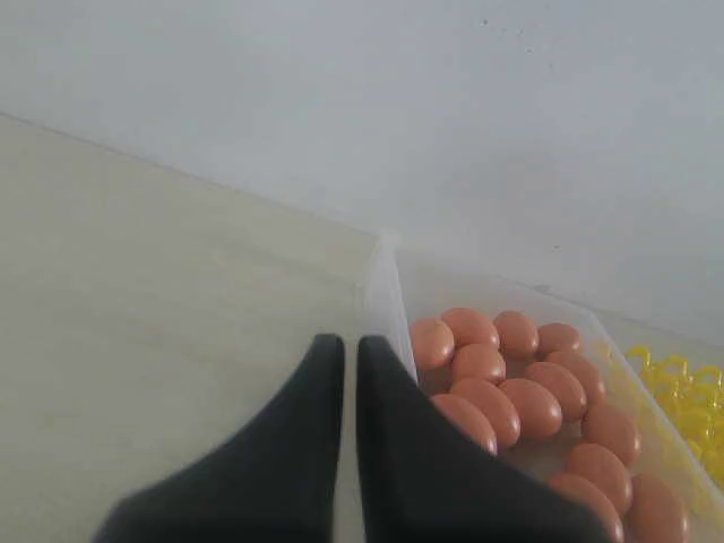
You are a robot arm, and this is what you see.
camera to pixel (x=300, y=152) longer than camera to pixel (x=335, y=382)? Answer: Yep
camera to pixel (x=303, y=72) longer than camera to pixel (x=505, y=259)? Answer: Nope
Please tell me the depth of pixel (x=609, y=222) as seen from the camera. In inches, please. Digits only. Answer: 22.1
